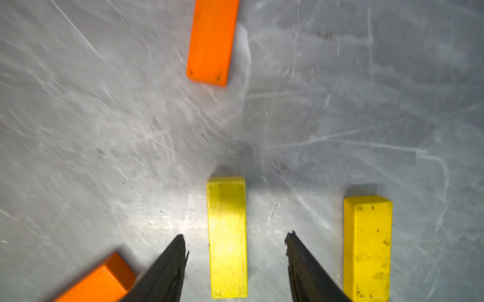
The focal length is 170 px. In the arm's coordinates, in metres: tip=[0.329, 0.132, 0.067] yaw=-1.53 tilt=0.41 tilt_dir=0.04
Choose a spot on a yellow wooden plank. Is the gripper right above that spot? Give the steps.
Yellow wooden plank: pixel (227, 206)
Spot straight below the gripper: (237, 216)
Error right in the picture ~ -0.009 m
Error up in the picture ~ 0.007 m
Picture right, in the arm's axes = (cos(yaw), sin(yaw)) = (cos(-1.53), sin(-1.53)) = (0.041, -0.999)
Picture up, in the arm's axes = (-sin(yaw), cos(yaw)) = (0.999, 0.041)
Move = error right * picture right + error up * picture up = -0.009 * (0.041, -0.999) + 0.007 * (0.999, 0.041) = (0.007, 0.009) m
Target = tip + move = (0.329, 0.132) + (0.007, 0.009) = (0.336, 0.141) m
Length of the move = sqrt(0.007**2 + 0.009**2) = 0.011 m
Lined up (within 0.02 m)? 0.011 < 0.02, so yes
